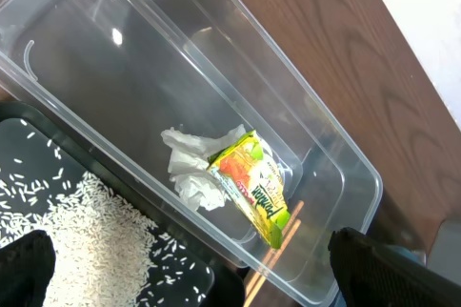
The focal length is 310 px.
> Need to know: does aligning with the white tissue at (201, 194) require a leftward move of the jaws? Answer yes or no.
No.
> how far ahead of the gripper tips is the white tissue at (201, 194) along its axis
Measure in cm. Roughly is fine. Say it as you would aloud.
Fifteen centimetres.
